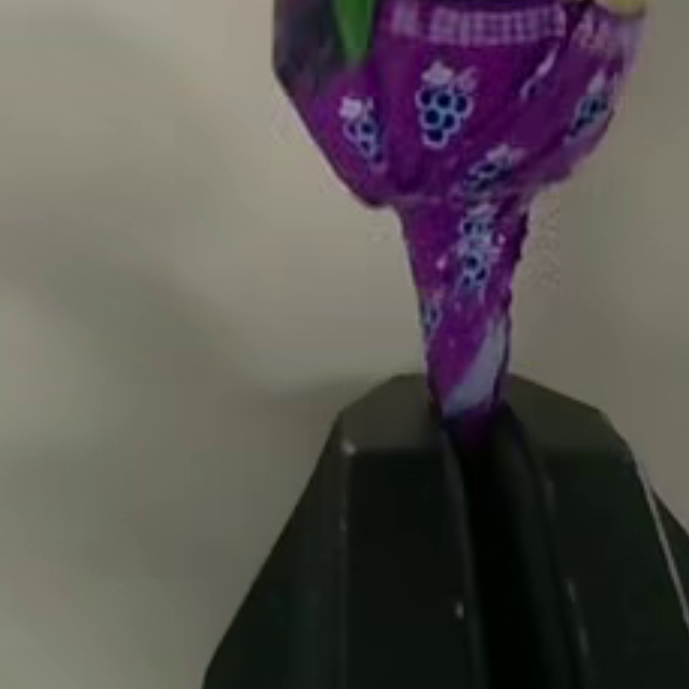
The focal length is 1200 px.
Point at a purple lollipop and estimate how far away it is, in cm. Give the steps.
Location: (458, 40)
Edges: (340, 181), (642, 32)
Apparent span = √((642 - 340)² + (181 - 32)²) = 337 px
Real span ≈ 2.4 cm
Distance = focal length · real span / apparent span = 1200 · 2.4 / 337 = 8.5 cm
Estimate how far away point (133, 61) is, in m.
0.11
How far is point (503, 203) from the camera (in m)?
0.09
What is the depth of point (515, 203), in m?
0.09
